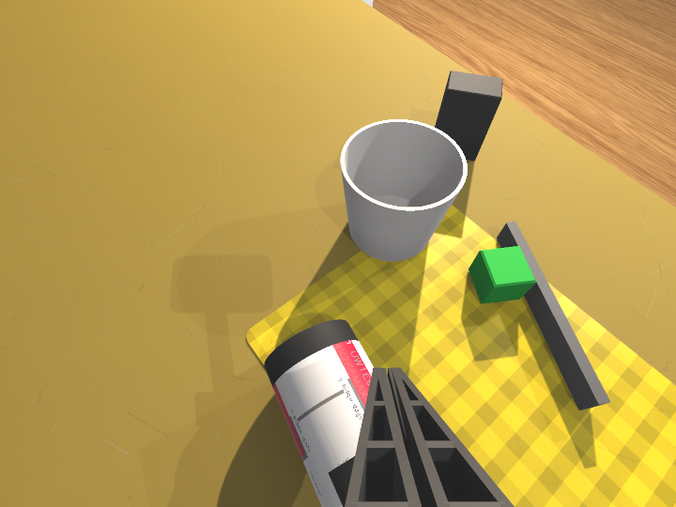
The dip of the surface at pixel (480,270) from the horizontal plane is 90°.
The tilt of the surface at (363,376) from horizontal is 38°.
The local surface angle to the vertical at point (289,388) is 45°.
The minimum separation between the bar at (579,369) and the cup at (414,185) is 54 mm.
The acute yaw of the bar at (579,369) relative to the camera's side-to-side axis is 80°.
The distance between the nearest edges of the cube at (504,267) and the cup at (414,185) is 36 mm.
